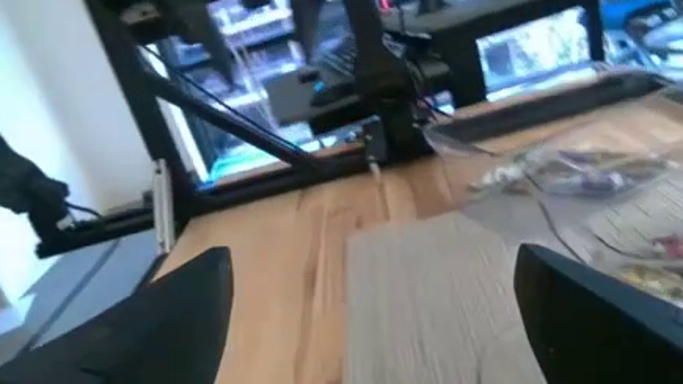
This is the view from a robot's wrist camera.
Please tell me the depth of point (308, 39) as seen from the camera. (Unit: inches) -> Point (308, 39) sits about 11.9 in away.
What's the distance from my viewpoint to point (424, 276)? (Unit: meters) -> Around 0.491 m.
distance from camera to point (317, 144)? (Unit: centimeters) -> The camera is 88.8 cm from point (317, 144).
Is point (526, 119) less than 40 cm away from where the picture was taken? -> nope
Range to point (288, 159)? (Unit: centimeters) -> That's 79.5 cm.
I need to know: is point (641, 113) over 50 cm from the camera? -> yep
